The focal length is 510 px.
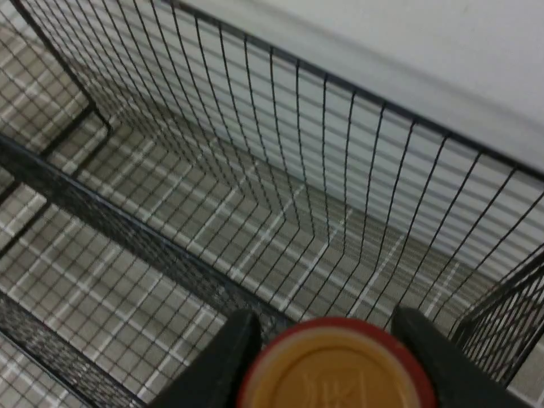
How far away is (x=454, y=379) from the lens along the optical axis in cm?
8.1

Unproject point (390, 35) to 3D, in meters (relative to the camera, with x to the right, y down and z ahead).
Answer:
(0.054, -0.077, 0.234)

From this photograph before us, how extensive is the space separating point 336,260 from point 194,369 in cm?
33.3

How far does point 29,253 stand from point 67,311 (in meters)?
0.07

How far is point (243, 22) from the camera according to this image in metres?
0.30

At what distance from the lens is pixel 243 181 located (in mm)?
458

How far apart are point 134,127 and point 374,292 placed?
0.28m

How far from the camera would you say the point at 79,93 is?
1.743 feet

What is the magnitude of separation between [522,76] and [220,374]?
0.598 feet

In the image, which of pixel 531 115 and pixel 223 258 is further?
pixel 223 258

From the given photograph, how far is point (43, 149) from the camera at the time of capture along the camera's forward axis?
0.50 metres

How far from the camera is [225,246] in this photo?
1.417 feet

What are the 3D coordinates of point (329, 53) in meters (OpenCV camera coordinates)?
(0.031, -0.080, 0.273)

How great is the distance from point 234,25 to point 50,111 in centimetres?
29.9

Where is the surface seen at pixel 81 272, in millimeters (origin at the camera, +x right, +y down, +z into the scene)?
(-156, 57, 437)

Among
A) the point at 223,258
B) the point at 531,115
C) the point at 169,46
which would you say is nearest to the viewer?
the point at 531,115

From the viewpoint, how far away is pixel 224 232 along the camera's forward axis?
0.44 m

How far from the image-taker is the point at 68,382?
0.28 metres

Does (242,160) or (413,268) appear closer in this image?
(413,268)

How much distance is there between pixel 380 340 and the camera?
0.08 m

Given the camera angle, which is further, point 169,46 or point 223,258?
point 223,258

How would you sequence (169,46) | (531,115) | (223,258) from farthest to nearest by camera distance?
(223,258), (169,46), (531,115)

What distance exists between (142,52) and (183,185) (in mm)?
117
